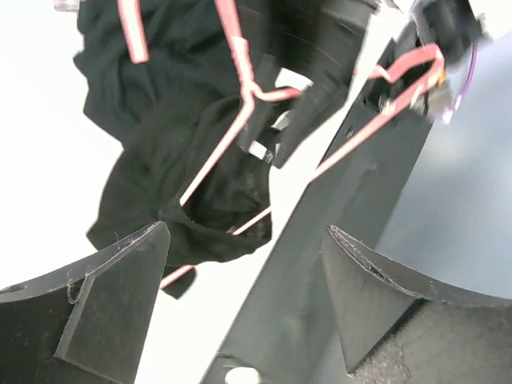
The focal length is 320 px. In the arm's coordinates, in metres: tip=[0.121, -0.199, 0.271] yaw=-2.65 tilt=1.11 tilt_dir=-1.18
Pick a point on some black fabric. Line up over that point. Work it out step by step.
Black fabric: at (174, 140)
Where the gripper would land: (218, 246)
Error right in the image ~ -0.047 m
Error up in the image ~ 0.115 m
Image right, in the arm's axes = (cos(yaw), sin(yaw)) = (cos(-2.65), sin(-2.65)) = (-0.882, -0.472)
Image up, in the arm's axes = (-sin(yaw), cos(yaw)) = (0.472, -0.882)
Move = error right * image right + error up * image up = -0.047 * (-0.882, -0.472) + 0.115 * (0.472, -0.882) = (0.096, -0.079) m
Target = tip + move = (0.121, -0.199) + (0.096, -0.079) = (0.217, -0.278) m
Distance to move = sqrt(0.096**2 + (-0.079)**2) = 0.124 m
Lined up to begin with (within 0.02 m)? 0.124 >= 0.02, so no
